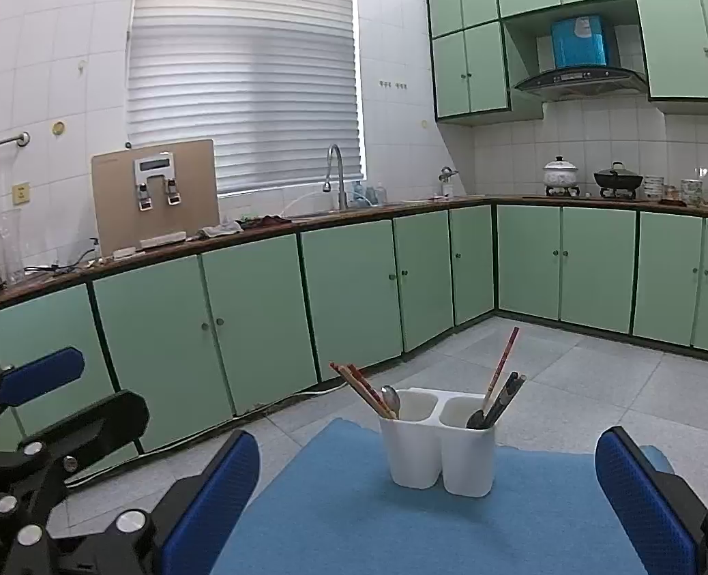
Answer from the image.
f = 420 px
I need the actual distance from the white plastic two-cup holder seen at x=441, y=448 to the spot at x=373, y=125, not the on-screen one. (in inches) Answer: 95.5
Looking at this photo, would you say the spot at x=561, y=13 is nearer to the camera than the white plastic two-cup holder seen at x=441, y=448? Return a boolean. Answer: false
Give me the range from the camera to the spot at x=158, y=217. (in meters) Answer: 1.578
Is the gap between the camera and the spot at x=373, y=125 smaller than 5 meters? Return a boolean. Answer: true
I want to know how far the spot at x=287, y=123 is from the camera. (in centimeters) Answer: 222.5
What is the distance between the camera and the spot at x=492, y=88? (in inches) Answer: 95.3
